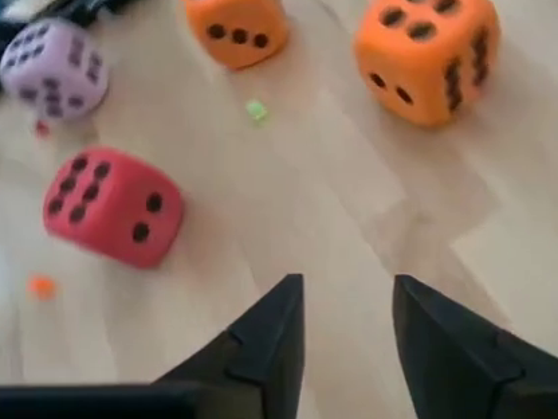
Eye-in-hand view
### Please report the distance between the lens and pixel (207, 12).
Roughly 15.7 inches

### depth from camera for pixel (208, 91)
Roughly 18.4 inches

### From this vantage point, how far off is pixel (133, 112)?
Roughly 19.9 inches

